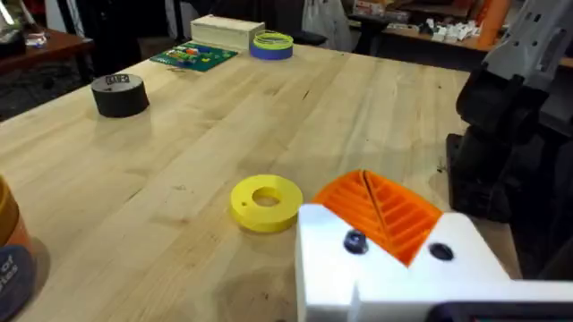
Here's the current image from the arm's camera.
Q: how far is the spot at (282, 117) from the spot at (380, 152) in real life
Report lengths in centimeters.
A: Approximately 19.0 cm.
Q: What's the distance to the spot at (33, 302) from the camera position (centimeters)?
A: Approximately 29.3 cm.
Q: does the camera sit more than 50 cm from the spot at (470, 103)
A: No.
Q: The spot at (469, 185) and the spot at (282, 117): which of them is farther from the lens?
A: The spot at (282, 117).
Q: Find the distance between the spot at (256, 214) and the camera. Report lengths in centimeters.
A: Approximately 37.5 cm.
Q: How far would I have to move to get from the spot at (469, 185) to the spot at (185, 281) in a straight line (centimeters)?
A: Approximately 37.3 cm.
Q: Quick one: depth of the spot at (380, 152) (centimeters)?
A: Approximately 52.5 cm.
Q: What's the camera depth reading for the spot at (185, 281) (centimeters)?
A: Approximately 31.9 cm.
